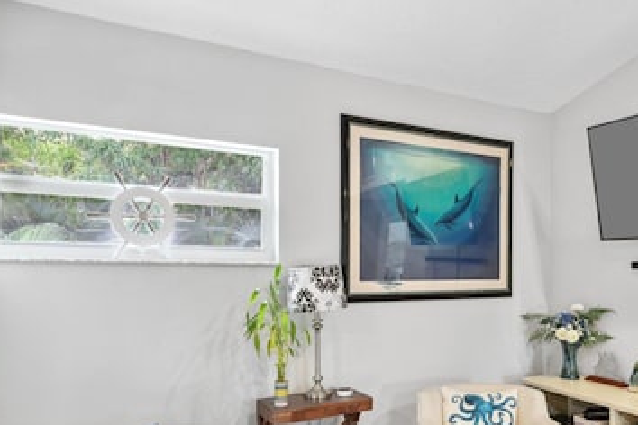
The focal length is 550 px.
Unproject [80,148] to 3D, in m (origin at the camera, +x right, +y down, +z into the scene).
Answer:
(-1.05, -0.27, 2.74)

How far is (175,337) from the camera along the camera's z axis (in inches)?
107

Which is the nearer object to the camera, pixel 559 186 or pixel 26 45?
pixel 26 45

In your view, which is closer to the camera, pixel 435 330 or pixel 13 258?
pixel 13 258

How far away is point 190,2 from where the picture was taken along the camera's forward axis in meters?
2.64

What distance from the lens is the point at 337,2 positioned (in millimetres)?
2667

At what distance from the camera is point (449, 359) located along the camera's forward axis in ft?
10.8

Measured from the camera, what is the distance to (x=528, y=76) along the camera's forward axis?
330cm

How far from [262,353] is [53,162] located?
4.20 ft

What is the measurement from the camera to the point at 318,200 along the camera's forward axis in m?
3.06

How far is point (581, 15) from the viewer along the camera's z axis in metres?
2.79

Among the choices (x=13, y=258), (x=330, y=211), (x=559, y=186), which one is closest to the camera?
(x=13, y=258)

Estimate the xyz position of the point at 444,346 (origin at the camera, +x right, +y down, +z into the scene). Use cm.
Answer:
(78, 84, 328)

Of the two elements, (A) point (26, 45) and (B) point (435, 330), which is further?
(B) point (435, 330)

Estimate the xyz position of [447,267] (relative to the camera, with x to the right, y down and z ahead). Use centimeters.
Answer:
(81, 34, 334)

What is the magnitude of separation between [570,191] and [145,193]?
103 inches

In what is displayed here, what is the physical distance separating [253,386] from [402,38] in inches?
76.9

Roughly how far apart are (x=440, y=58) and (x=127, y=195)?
1.78m

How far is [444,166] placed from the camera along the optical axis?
11.1 ft

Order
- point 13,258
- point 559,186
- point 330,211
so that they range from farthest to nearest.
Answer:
point 559,186, point 330,211, point 13,258

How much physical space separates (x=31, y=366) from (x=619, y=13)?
3.25 metres

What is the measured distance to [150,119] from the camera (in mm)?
2778

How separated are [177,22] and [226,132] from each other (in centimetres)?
52
